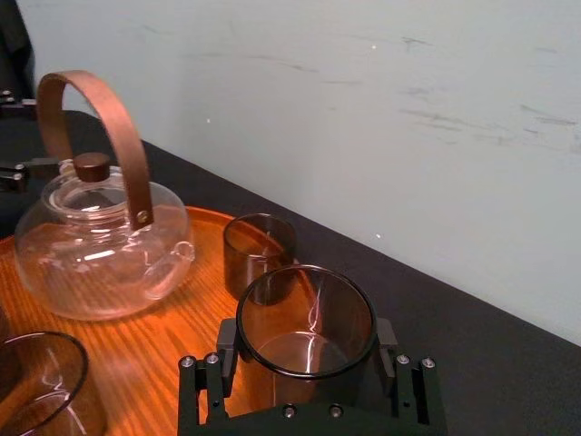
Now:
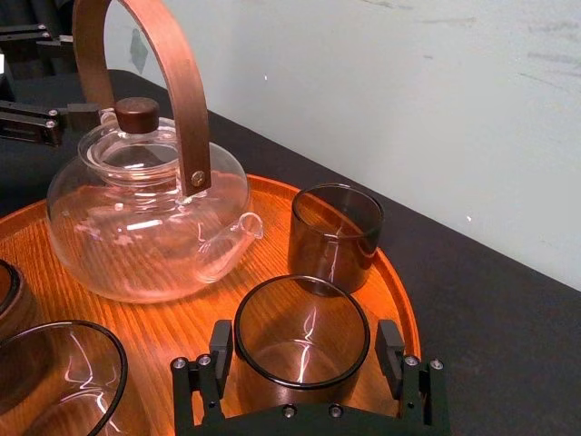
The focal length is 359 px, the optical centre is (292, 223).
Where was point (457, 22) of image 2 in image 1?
[351, 83]
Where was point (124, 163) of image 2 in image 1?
[82, 205]
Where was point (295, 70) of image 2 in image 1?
[232, 115]
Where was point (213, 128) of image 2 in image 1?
[163, 167]
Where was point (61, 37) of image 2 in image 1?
[23, 101]
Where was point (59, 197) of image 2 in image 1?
[25, 235]
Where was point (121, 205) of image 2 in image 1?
[80, 240]
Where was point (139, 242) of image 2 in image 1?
[95, 270]
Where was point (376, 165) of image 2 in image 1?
[303, 194]
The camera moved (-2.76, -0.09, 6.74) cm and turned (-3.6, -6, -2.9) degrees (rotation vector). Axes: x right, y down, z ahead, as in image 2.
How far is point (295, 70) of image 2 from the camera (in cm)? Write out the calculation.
Same point in image 1: (232, 115)
Lens distortion: small
Without the rotation = (232, 115) rotated by (3.6, 6, 2.9) degrees = (275, 89)
Parallax in x = 275 - 295 = -20 px
Pixels from centre = 275 - 292 = -17 px
Depth = (focal length * move right - pixels from centre * move ahead) / parallax = (359 * (-2.76) - (-17) * 6.74) / (-20) = (-990.84 - (-114.58)) / (-20) = -876.26 / (-20) = 43.8 cm
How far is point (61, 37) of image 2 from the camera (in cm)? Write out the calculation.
Same point in image 1: (23, 101)
Lens distortion: small
Without the rotation = (23, 101) rotated by (3.6, 6, 2.9) degrees = (79, 73)
Parallax in y = 73 - 37 = 36 px
Pixels from centre = 73 - 223 = -150 px
Depth = (focal length * move down - pixels from centre * move ahead) / parallax = (359 * (-0.09) - (-150) * 6.74) / 36 = (-32.31 - (-1011)) / 36 = 978.69 / 36 = 27.2 cm
